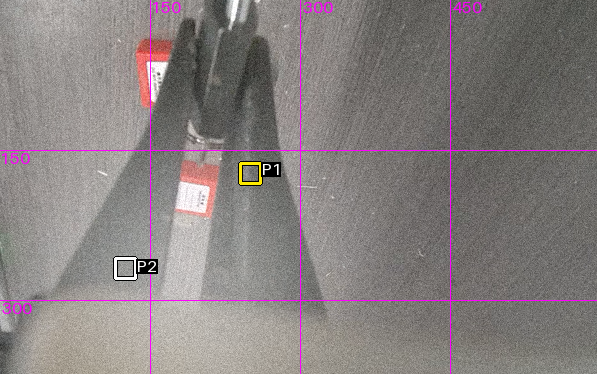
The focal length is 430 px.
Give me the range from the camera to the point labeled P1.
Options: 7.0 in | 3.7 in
3.7 in
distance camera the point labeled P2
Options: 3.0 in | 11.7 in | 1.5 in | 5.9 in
3.0 in
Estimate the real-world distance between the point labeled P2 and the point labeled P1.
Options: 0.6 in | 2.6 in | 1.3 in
1.3 in
